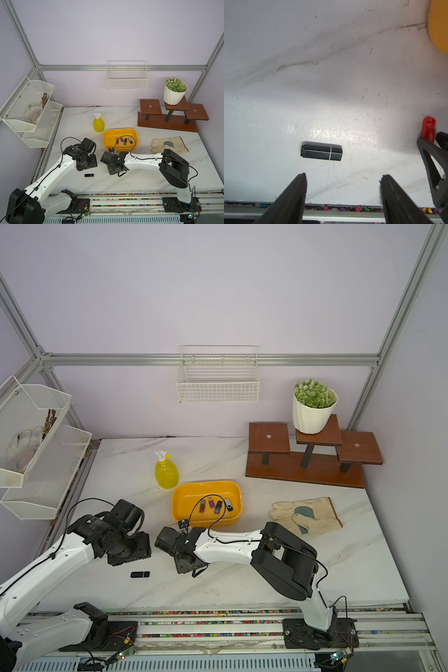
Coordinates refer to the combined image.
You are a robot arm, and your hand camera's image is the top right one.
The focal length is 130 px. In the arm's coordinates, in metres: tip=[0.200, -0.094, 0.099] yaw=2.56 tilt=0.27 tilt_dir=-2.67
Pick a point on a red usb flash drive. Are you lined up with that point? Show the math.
Red usb flash drive: pixel (429, 124)
Where the gripper would land: (338, 134)
Offset right in the image: about 0.136 m
Offset up in the image: about 0.008 m
Image right, in the arm's axes = (cos(yaw), sin(yaw)) = (cos(2.56), sin(2.56)) = (-0.836, 0.549)
Image up, in the arm's axes = (-sin(yaw), cos(yaw)) = (-0.549, -0.836)
Move = offset right * image right + offset up * image up = 0.136 * (-0.836, 0.549) + 0.008 * (-0.549, -0.836) = (-0.118, 0.068) m
New position = tip + move = (0.200, -0.094) + (-0.118, 0.068) = (0.082, -0.026) m
Distance to move = sqrt((-0.118)^2 + 0.068^2) = 0.136 m
Lined up (within 0.02 m)? 0.136 >= 0.02, so no
